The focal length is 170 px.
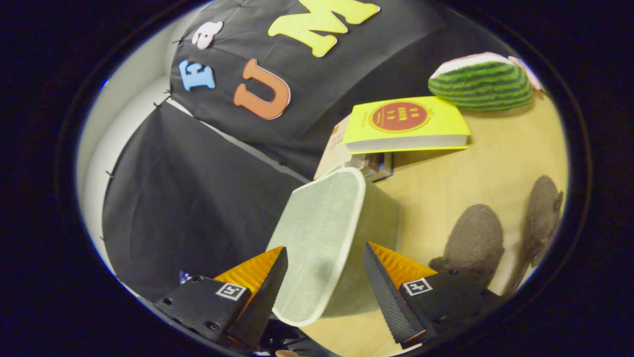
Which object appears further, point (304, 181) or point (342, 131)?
point (304, 181)

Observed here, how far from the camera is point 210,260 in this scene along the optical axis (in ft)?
2.311

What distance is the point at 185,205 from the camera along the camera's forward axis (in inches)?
29.59

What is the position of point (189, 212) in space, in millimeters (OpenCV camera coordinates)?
(-771, 234, 750)

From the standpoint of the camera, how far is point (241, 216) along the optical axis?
35.05 inches

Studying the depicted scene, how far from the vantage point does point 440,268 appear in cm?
15.1

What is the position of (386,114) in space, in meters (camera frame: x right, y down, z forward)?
(0.166, -0.178, 0.344)

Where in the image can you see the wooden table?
(503, 155)

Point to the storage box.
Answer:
(378, 217)

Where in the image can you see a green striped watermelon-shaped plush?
(479, 86)

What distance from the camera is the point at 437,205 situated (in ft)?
0.764

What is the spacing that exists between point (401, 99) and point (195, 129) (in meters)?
1.271

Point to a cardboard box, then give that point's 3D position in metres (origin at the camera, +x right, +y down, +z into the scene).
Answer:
(338, 150), at (0.060, -0.090, 0.458)

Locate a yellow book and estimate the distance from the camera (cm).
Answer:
(407, 124), 29.2 cm

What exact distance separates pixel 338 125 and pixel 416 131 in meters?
0.334

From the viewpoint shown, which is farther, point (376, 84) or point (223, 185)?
point (223, 185)

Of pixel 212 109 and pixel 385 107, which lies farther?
pixel 212 109

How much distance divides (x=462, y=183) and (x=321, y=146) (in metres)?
0.749

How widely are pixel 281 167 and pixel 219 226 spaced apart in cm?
61.1

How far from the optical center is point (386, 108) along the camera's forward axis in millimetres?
360

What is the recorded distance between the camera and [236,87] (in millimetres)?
712

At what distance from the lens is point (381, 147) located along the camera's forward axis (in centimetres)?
32.5
